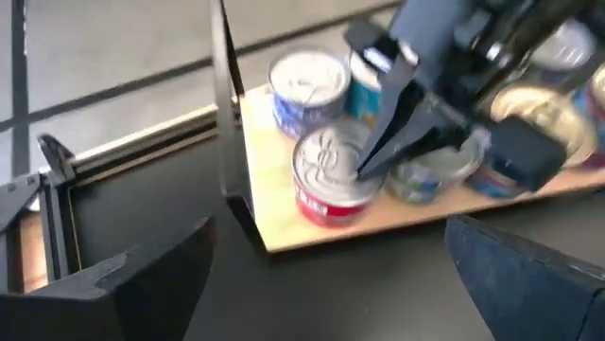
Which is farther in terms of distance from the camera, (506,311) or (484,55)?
(484,55)

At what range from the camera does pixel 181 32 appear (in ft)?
5.758

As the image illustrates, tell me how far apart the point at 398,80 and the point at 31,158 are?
68.23 inches

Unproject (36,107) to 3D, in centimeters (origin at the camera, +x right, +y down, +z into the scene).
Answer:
(-134.1, -32.8, 151.1)

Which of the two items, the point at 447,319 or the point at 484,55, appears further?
the point at 447,319

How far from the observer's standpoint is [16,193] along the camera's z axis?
0.348m

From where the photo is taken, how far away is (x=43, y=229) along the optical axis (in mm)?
333

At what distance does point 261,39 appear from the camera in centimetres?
172.7

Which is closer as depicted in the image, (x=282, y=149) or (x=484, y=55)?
(x=484, y=55)

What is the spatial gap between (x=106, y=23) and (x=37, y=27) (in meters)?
0.399

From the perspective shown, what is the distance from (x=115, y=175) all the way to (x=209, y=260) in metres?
0.350

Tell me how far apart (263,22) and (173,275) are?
1958 mm

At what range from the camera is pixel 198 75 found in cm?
159.5

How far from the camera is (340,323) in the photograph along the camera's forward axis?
0.304m

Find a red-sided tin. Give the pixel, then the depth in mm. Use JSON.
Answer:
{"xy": [333, 177], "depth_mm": 261}

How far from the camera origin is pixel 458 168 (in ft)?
0.863

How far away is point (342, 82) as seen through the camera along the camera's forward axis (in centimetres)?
31.7

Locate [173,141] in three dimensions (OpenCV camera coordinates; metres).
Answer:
(-0.173, -0.042, 0.400)
